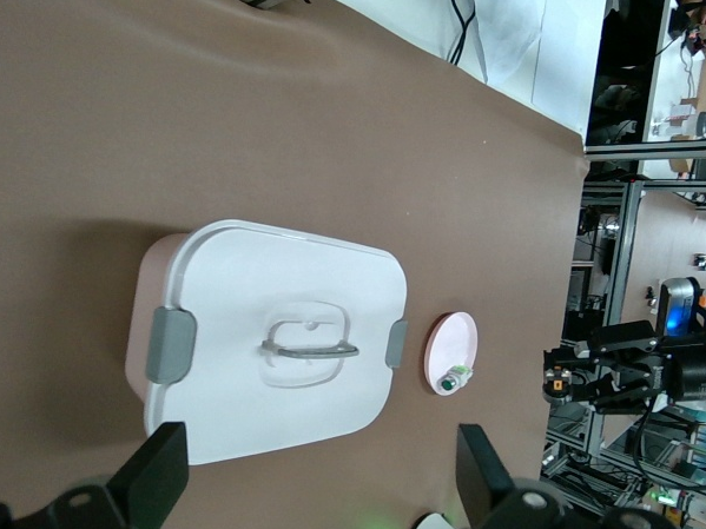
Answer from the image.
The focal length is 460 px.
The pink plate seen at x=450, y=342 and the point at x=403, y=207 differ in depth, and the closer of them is the point at x=403, y=207.
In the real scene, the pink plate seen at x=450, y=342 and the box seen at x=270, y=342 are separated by 58.1 cm, point to point.
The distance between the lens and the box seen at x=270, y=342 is 45.7 cm.
